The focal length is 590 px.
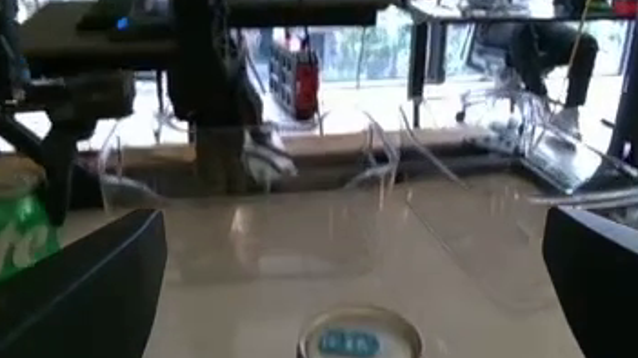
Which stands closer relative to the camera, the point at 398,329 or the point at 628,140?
the point at 398,329

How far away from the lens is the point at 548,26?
10.060ft

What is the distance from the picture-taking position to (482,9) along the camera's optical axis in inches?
114.59

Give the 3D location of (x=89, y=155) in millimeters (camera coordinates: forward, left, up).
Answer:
(651, 255, 27)

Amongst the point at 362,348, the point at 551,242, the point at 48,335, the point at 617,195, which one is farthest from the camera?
the point at 617,195

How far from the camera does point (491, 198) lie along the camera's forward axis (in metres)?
0.700

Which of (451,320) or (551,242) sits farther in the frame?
(451,320)

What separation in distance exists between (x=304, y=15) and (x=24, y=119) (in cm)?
94.9

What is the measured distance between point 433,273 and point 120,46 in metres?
0.852

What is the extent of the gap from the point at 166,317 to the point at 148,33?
0.846 m

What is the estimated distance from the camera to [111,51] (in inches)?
45.02

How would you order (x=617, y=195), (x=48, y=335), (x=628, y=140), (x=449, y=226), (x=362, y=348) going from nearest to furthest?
(x=48, y=335) → (x=362, y=348) → (x=617, y=195) → (x=449, y=226) → (x=628, y=140)

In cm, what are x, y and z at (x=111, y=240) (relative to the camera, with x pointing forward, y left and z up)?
(9.0, 3.1, -0.9)

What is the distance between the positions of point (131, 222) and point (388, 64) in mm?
3457

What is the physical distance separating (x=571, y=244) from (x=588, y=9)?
10.586ft

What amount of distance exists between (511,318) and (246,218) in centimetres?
27.8

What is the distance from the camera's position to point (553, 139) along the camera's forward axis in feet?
2.640

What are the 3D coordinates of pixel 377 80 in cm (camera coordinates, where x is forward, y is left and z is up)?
(348.9, -34.1, 58.6)

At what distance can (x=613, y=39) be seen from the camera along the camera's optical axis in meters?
3.380

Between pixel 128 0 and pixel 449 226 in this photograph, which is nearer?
pixel 449 226

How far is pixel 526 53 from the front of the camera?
10.307 ft

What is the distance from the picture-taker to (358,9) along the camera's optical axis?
4.281 feet

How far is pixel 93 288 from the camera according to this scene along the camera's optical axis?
79 mm
